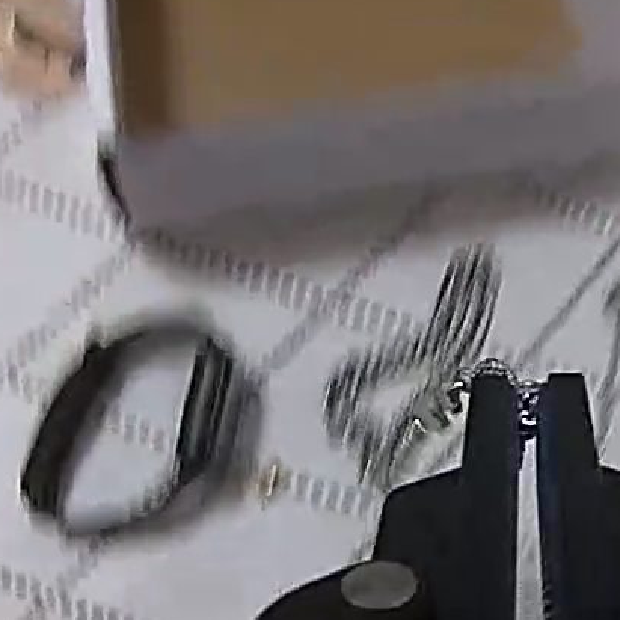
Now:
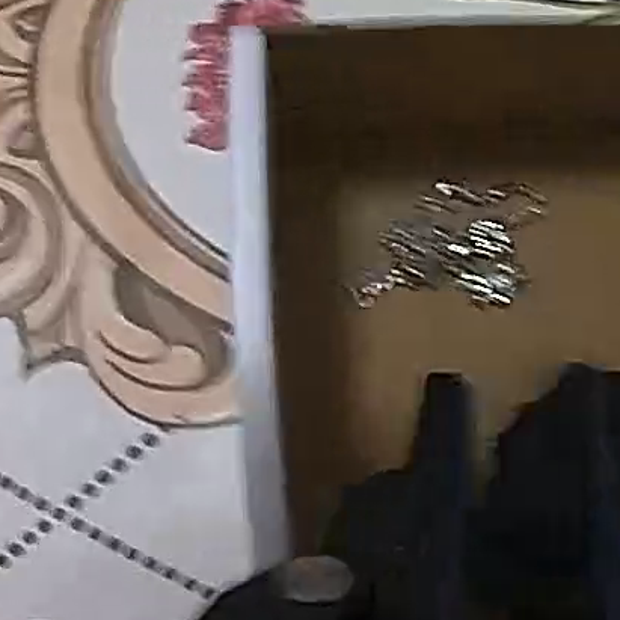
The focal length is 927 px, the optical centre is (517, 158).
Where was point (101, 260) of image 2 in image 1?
[8, 17]
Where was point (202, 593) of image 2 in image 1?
[73, 216]
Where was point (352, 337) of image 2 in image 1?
[172, 41]
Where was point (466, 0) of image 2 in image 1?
out of view
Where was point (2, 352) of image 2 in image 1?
out of view
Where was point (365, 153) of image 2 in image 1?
out of view
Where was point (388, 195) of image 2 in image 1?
out of view
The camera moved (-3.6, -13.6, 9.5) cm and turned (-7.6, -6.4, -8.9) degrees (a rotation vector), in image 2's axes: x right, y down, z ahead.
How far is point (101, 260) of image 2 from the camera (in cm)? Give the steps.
Match in image 1: (8, 17)
Lens distortion: too large to triangulate
Estimated depth ~ 20.0 cm
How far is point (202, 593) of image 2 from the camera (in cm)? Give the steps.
Match in image 1: (73, 216)
Lens distortion: too large to triangulate
Estimated depth ~ 18.5 cm
